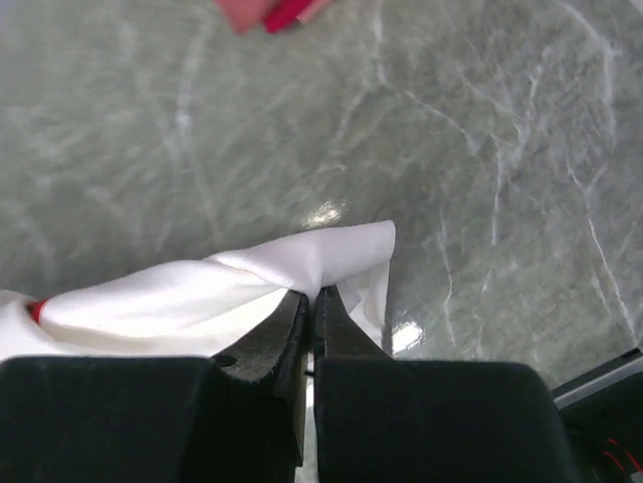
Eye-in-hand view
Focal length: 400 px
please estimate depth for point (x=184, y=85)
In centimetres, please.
approximately 42.0 centimetres

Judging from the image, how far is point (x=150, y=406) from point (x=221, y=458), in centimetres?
approximately 1.2 centimetres

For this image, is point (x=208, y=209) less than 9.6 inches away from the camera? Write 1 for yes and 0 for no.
0

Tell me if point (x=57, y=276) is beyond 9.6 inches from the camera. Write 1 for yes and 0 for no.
1

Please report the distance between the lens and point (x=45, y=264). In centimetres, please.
approximately 50.7 centimetres

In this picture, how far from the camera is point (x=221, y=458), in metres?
approximately 0.039 metres

